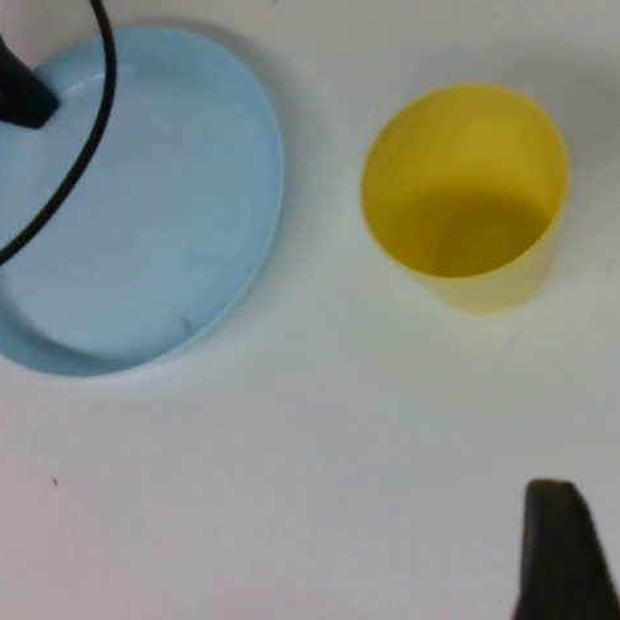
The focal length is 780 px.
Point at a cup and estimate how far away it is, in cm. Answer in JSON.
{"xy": [465, 194], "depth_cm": 35.6}
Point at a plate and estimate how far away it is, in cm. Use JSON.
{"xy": [128, 208], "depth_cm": 41.5}
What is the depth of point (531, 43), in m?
0.38
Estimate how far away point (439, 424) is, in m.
0.35
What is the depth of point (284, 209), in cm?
39.4
